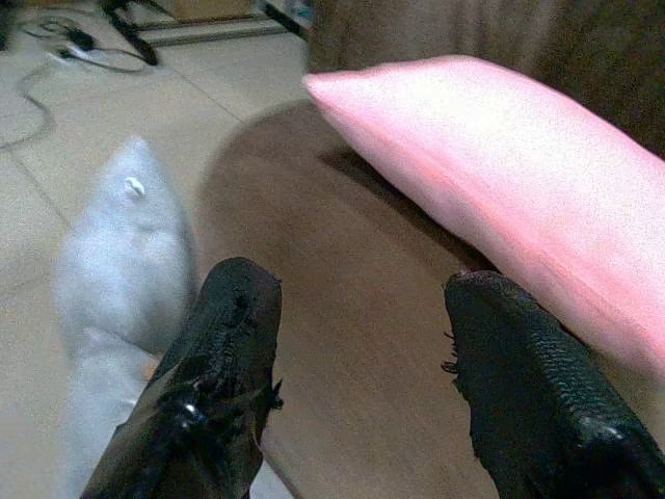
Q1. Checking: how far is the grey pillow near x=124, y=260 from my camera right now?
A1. 39.7 centimetres

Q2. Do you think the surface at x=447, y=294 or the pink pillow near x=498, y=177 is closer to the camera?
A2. the surface at x=447, y=294

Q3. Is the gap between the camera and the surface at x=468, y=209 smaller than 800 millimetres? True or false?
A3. true

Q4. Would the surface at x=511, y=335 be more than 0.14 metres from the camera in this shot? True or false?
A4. false

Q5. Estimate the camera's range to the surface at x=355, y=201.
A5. 44.9 centimetres

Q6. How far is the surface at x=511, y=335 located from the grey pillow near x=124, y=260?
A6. 39.8 centimetres

